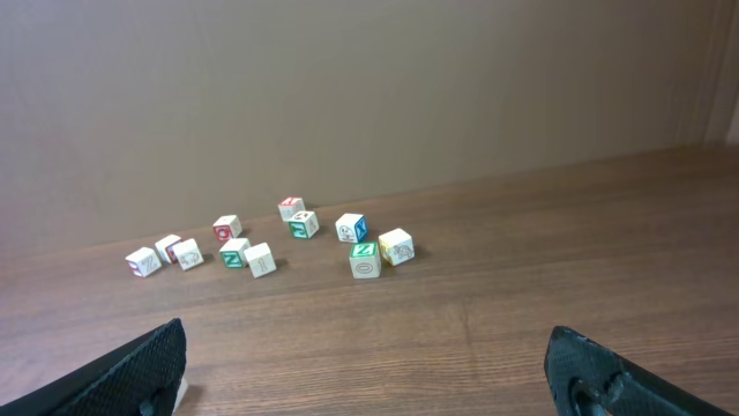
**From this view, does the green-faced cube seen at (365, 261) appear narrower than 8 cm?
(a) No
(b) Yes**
(b) Yes

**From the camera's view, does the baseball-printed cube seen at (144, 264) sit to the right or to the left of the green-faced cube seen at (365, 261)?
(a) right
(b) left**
(b) left

